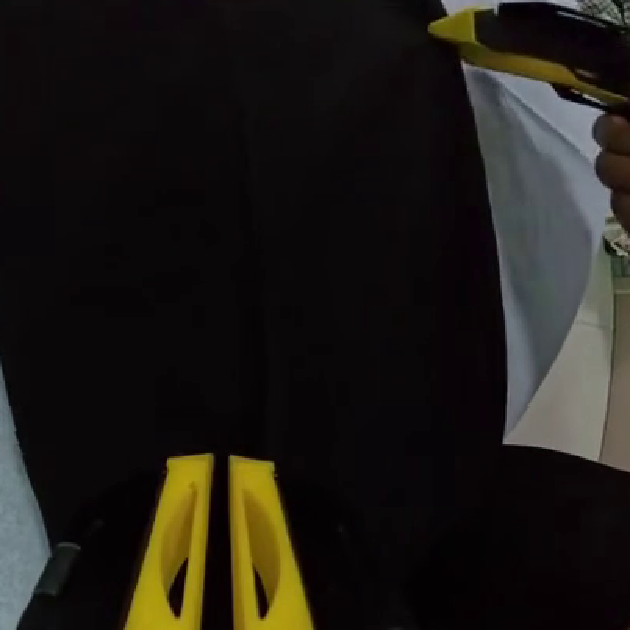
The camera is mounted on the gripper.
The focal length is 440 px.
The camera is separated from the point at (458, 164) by 234mm.
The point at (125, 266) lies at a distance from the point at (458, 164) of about 177mm.
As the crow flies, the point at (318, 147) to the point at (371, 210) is 35mm.
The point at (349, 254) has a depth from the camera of 193mm.
